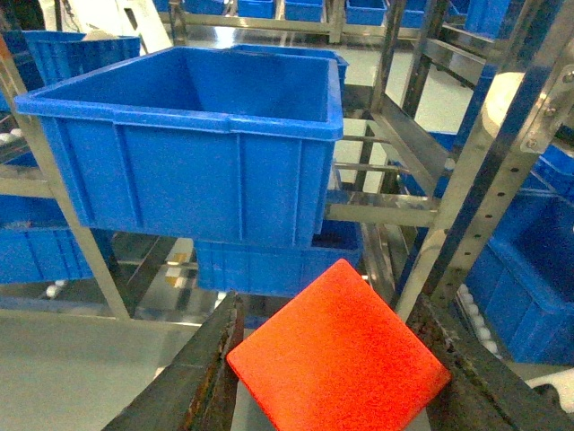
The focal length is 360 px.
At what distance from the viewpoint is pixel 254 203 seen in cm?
42.2

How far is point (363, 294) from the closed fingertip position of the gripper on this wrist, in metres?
0.021

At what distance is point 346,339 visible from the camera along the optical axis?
0.253 ft

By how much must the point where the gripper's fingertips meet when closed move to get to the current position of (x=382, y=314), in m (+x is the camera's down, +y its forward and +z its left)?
(-0.002, -0.021, -0.011)

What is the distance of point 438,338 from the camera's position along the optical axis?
0.076 m

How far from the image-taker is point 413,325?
0.299 feet

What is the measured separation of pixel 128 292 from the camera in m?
0.846

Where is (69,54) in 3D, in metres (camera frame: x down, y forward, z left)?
(-0.394, 0.832, 0.522)

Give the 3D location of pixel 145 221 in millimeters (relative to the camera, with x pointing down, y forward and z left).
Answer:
(-2, 453, 187)

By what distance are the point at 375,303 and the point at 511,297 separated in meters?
0.806

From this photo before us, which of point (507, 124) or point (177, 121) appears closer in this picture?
point (177, 121)

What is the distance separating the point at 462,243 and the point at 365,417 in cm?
69.3

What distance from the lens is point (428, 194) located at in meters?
0.665

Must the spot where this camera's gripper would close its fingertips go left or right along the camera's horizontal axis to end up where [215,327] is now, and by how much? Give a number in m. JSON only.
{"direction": "left", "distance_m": 0.025}

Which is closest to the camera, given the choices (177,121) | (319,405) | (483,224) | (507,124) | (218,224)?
(319,405)

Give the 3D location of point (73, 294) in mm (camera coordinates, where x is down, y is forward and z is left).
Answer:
(205, 1022, 631)

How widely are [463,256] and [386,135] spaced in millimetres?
433

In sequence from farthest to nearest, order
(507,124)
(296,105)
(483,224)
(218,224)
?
(296,105) → (483,224) → (507,124) → (218,224)

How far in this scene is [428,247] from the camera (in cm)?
65.7

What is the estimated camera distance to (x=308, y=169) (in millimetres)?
392

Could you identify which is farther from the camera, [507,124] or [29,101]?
[507,124]

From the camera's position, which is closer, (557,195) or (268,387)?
(268,387)

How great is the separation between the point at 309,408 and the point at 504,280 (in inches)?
32.82

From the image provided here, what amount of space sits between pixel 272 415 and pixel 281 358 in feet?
0.036

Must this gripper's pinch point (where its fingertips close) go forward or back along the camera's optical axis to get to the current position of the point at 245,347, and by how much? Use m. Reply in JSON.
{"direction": "back", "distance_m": 0.022}

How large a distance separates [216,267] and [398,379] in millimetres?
862

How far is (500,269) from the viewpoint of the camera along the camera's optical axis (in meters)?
0.776
